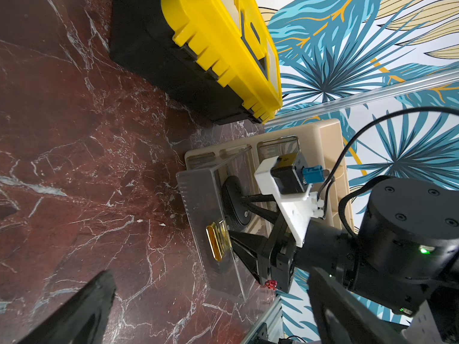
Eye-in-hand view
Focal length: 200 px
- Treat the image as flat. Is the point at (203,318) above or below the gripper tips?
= below
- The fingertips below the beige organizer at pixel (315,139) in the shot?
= yes
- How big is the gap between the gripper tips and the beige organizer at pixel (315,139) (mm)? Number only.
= 235
